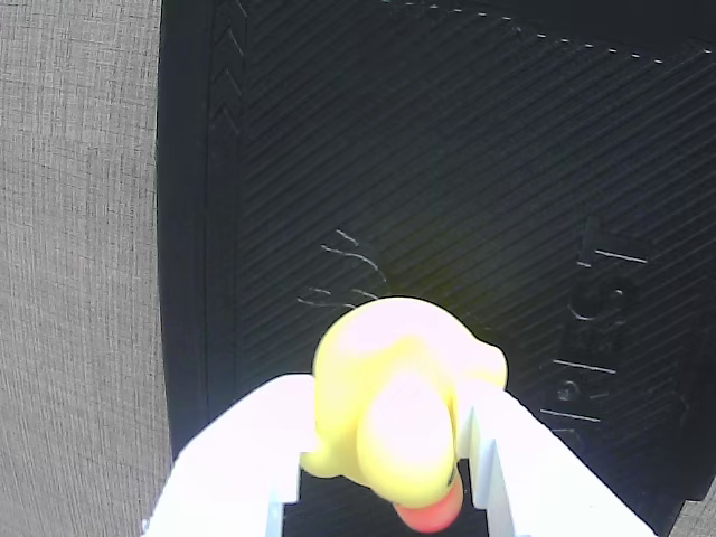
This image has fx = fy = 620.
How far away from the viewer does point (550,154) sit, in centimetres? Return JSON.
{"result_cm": 11.0}
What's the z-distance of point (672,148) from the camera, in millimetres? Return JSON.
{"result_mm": 105}
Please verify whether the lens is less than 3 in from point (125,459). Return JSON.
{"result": false}
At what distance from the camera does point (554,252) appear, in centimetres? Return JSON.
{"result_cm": 11.8}
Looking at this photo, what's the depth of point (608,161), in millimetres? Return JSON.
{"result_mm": 108}
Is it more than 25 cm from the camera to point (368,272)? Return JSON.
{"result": false}
